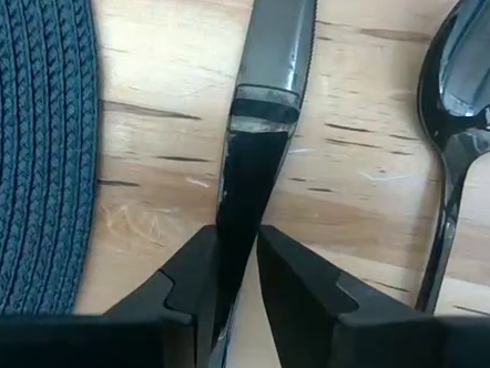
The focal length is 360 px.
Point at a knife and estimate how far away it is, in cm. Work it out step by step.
Location: (264, 111)
Endpoints: (224, 154), (280, 166)
Size in the image = √((280 − 224)² + (166 − 154)²) = 57 px
Physical size ≈ 1.7 cm
Distance = focal length × physical size / size in the image = 360 × 1.7 / 57 = 10.7 cm
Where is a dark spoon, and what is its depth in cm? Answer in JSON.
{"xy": [486, 81], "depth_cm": 9.8}
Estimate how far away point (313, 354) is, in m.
0.066
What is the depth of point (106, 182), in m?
0.113
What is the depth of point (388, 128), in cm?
11.0
